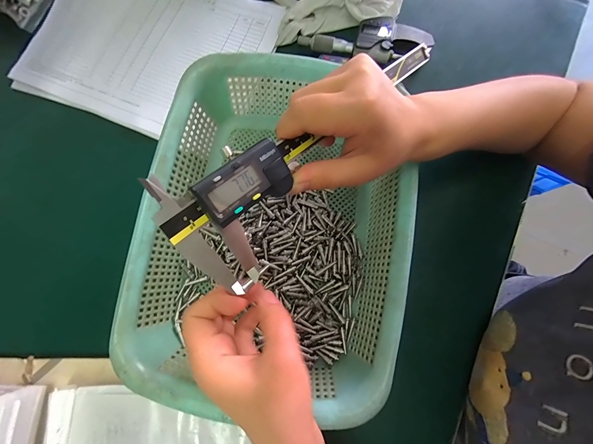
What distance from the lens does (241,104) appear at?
0.295 m

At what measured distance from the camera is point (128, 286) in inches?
8.84

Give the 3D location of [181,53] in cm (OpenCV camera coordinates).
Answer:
(-14.3, -21.0, 34.7)

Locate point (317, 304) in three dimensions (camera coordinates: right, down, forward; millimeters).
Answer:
(21, 81, 271)

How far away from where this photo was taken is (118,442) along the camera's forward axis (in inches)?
9.62

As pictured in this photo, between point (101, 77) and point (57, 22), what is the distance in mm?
98

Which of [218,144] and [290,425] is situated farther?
[218,144]

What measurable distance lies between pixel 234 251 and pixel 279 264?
11.6cm

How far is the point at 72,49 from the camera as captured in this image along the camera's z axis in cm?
35.2

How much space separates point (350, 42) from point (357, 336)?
32.8 centimetres

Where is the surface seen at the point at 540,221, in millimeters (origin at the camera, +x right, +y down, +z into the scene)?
(877, -1, 1006)

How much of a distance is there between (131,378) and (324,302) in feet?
0.567

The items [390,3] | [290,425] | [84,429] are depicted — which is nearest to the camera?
[290,425]

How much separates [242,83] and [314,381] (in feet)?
0.931

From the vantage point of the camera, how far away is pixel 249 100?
11.45 inches

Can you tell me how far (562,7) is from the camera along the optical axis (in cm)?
35.5

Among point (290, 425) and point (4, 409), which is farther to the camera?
point (4, 409)

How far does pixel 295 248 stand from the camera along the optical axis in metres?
0.286

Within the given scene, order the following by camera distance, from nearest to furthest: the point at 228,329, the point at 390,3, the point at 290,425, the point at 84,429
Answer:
the point at 290,425 < the point at 228,329 < the point at 84,429 < the point at 390,3

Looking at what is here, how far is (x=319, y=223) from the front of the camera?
295mm

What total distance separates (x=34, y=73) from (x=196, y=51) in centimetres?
20.1

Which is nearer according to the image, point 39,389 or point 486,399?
point 486,399

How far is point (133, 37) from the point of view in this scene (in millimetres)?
355
